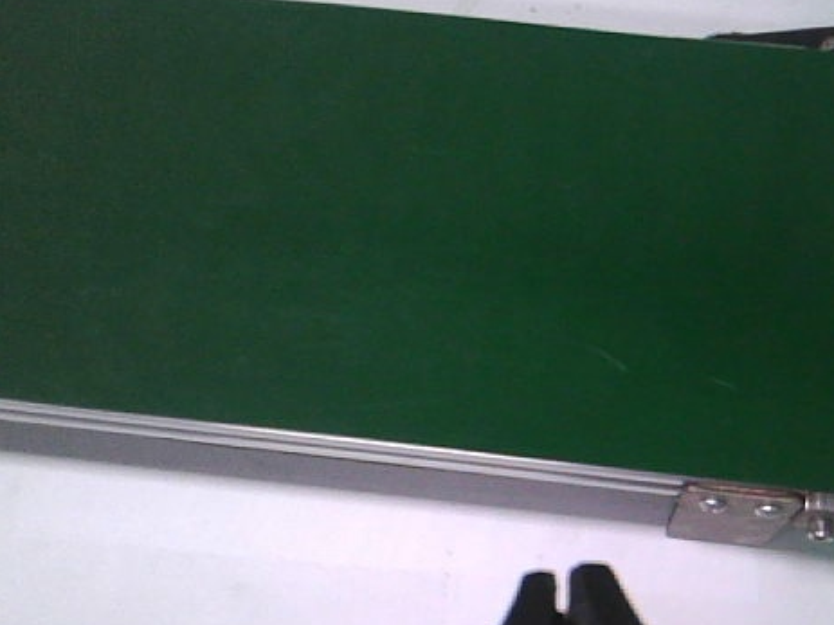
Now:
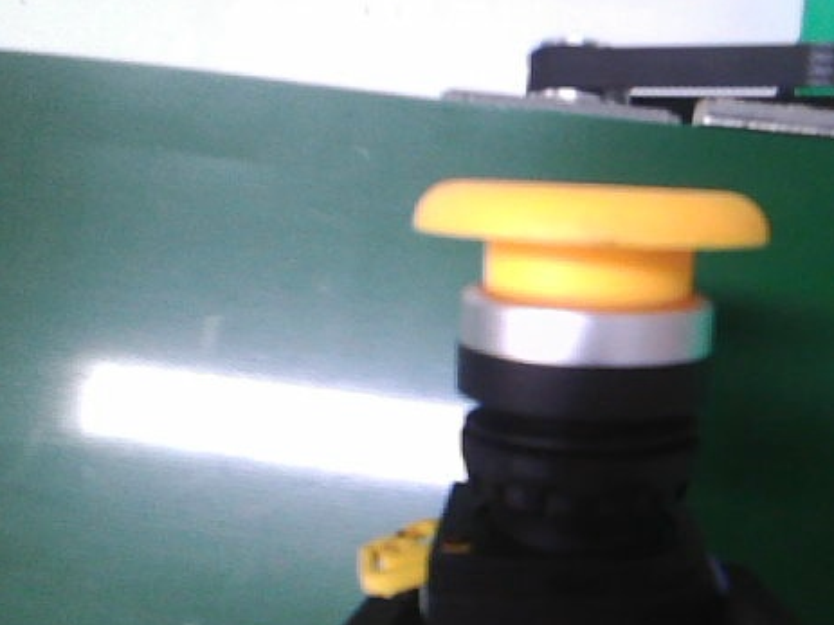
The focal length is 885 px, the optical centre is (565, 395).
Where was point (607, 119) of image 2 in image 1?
[763, 45]
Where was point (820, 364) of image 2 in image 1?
out of view
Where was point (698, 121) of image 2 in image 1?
[817, 48]
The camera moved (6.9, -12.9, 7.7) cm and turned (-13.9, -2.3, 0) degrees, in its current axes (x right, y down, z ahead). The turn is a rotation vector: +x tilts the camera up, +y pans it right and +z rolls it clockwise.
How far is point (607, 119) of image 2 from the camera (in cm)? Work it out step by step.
In image 1: (763, 45)
Lens distortion: small
Without the rotation = (763, 45) rotated by (13.9, 2.3, 0) degrees = (832, -242)
Disparity in y = -242 - 119 = -361 px
Pixels from centre = -242 - 395 = -637 px
Depth = (focal length × move down - pixels from centre × move ahead) / disparity = (885 × (-12.9) - (-637) × 7.7) / (-361) = (-11416.5 - (-4904.9)) / (-361) = -6511.6 / (-361) = 18.0 cm
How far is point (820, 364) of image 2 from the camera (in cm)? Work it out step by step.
In image 1: out of view, so can't triangulate
Depth ≈ 17.5 cm
